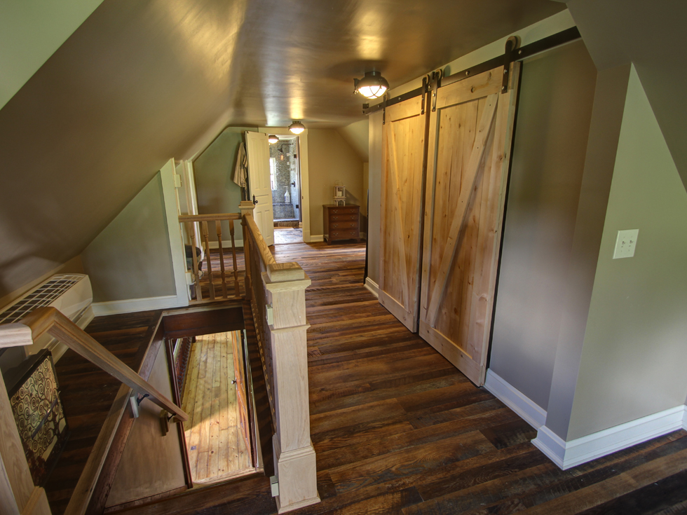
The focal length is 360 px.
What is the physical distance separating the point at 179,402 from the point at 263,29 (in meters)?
4.04

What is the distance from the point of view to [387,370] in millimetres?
2610

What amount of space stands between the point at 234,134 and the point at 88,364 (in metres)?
4.49

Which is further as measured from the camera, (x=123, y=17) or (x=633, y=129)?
(x=633, y=129)

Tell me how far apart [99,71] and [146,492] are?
312cm

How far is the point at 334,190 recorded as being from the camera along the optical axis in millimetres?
6885

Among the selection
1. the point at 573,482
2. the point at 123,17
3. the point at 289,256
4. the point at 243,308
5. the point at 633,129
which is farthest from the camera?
the point at 289,256

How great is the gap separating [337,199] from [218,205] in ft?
7.11

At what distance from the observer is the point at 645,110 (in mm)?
1383

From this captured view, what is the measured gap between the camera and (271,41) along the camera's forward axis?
6.88 ft

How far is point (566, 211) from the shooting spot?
1716 mm

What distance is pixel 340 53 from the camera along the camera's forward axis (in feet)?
7.66

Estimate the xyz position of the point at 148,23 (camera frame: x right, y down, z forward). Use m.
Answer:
(-0.66, -0.80, 1.21)

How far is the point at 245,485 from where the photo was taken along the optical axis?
165 centimetres

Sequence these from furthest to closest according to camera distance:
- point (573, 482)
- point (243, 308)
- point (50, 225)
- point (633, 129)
1. point (243, 308)
2. point (50, 225)
3. point (573, 482)
4. point (633, 129)

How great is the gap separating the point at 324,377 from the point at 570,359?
1.52 metres

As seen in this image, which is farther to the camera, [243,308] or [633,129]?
[243,308]

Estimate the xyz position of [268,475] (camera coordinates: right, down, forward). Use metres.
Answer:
(-0.38, 1.10, 1.79)

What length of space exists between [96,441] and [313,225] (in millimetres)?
5328

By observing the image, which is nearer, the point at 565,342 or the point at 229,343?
the point at 565,342

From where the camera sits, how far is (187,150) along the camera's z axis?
4.00 meters

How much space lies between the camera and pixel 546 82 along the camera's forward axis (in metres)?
1.77

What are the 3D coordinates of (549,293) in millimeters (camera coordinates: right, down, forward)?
(1064, 185, 1853)
